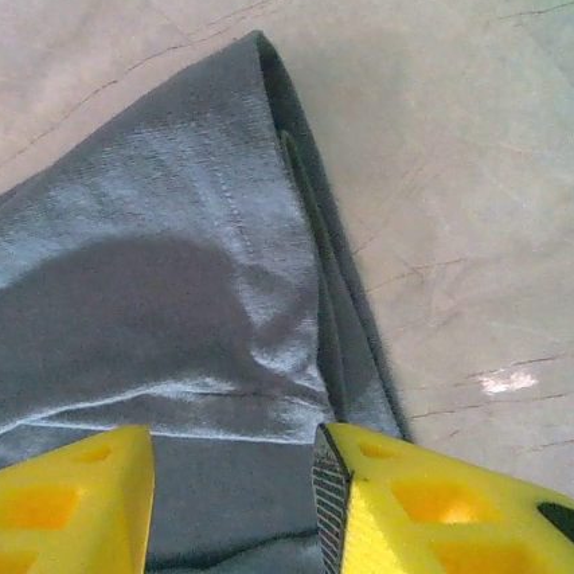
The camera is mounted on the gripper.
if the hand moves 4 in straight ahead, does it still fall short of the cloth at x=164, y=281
No
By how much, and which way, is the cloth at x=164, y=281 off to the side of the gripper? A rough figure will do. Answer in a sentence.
The lateral shift required before the jaws line up with the cloth at x=164, y=281 is 2 cm to the left.
